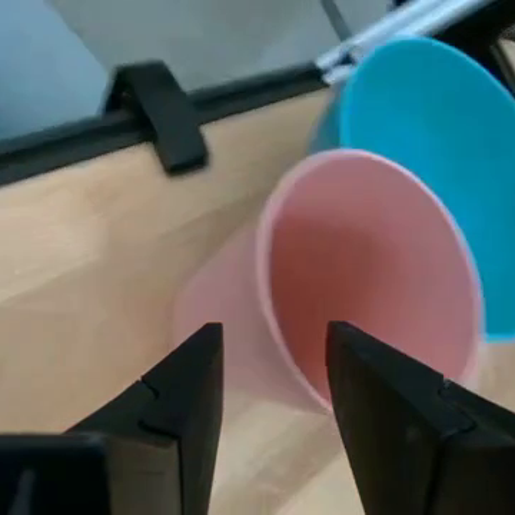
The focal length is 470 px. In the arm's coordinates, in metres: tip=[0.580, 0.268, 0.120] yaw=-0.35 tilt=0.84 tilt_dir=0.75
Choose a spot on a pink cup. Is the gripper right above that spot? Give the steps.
Pink cup: at (351, 255)
Spot straight below the gripper: (263, 340)
Gap right in the picture ≈ 0.056 m
Gap up in the picture ≈ 0.042 m
Picture right, in the arm's axes = (cos(yaw), sin(yaw)) = (cos(-0.35), sin(-0.35)) = (0.939, -0.343)
Picture up, in the arm's axes = (-sin(yaw), cos(yaw)) = (0.343, 0.939)
Move = gap right · picture right + gap up · picture up = 0.056 · (0.939, -0.343) + 0.042 · (0.343, 0.939) = (0.067, 0.020) m
Target = tip + move = (0.580, 0.268) + (0.067, 0.020) = (0.647, 0.288) m
Distance to move = √(0.067² + 0.020²) = 0.070 m
Lined up (within 0.02 m)? 0.070 ≥ 0.02, so no
